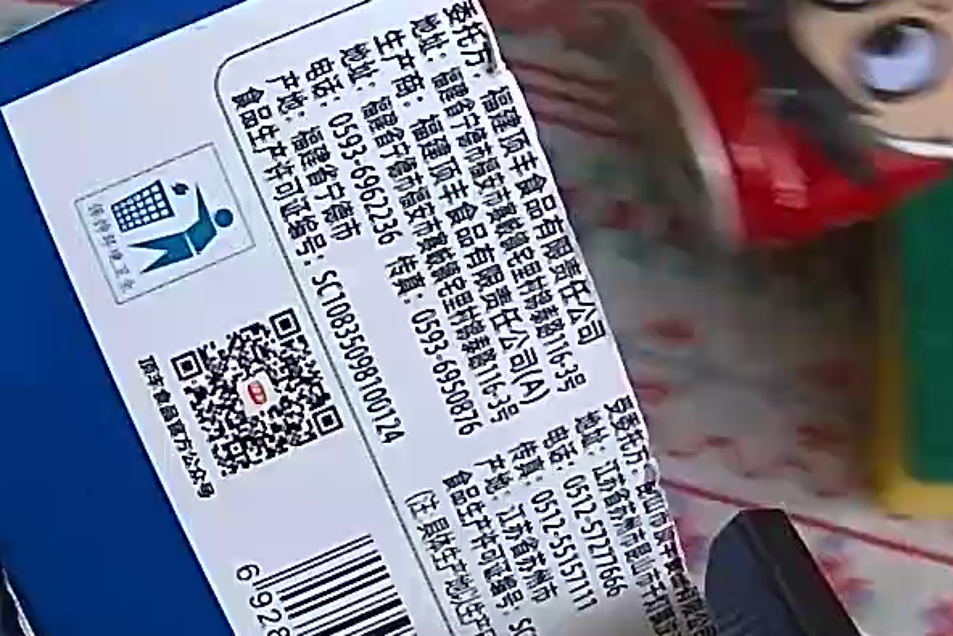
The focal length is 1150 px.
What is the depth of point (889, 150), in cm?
16.1
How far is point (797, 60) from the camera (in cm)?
16.2
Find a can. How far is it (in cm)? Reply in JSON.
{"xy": [800, 78], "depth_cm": 16.2}
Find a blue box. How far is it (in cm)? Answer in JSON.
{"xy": [165, 245], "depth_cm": 8.2}
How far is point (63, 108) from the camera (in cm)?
8.1
